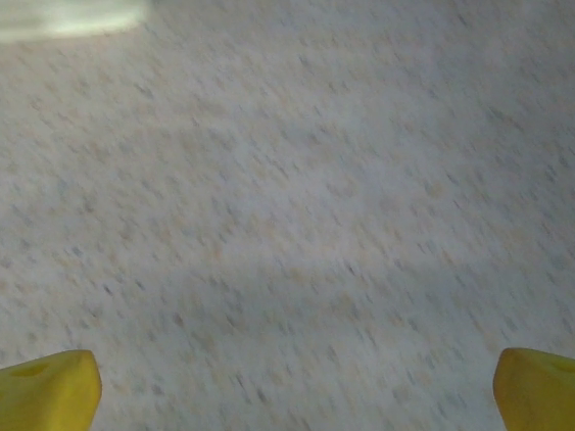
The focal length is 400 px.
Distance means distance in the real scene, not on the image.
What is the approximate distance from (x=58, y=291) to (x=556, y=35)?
296mm

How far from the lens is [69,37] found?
226 mm

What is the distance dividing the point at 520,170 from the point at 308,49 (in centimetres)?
12.7

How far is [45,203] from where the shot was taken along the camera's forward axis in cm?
17.0

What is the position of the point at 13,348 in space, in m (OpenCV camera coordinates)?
(-0.097, 0.047, 0.140)

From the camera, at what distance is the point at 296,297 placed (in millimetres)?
151

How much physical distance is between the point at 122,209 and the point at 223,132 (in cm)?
5.9

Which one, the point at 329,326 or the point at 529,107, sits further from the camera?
the point at 529,107

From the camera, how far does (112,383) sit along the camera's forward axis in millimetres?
135

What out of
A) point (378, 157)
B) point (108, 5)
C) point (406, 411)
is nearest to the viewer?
point (406, 411)

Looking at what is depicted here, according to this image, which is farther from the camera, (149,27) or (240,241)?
(149,27)

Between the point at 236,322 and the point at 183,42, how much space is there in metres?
0.163

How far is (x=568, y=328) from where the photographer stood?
0.484ft

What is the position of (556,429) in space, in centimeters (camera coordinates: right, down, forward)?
(5.0, 4.0, 7.3)

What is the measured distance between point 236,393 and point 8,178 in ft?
0.453

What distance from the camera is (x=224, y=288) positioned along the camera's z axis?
0.153 metres

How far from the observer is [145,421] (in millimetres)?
129

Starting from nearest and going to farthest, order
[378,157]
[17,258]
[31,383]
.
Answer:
[31,383] → [17,258] → [378,157]

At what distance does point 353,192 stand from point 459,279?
5.6cm

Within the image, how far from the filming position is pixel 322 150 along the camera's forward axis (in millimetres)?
188

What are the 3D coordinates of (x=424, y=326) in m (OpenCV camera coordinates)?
(0.051, 0.041, 0.147)

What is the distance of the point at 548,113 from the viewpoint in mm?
204
